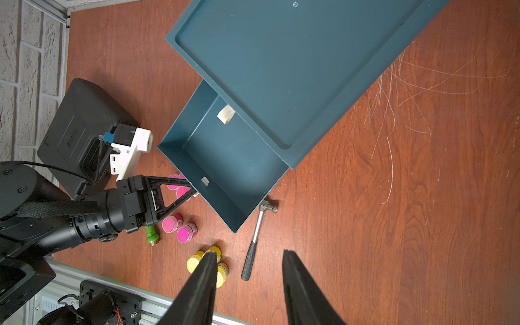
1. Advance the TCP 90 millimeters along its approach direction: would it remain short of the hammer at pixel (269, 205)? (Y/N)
Y
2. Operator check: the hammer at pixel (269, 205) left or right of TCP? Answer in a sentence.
Relative to the end effector, the hammer at pixel (269, 205) falls on the right.
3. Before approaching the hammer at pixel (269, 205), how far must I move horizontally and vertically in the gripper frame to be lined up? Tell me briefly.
Shift 36 millimeters right and 157 millimeters down.
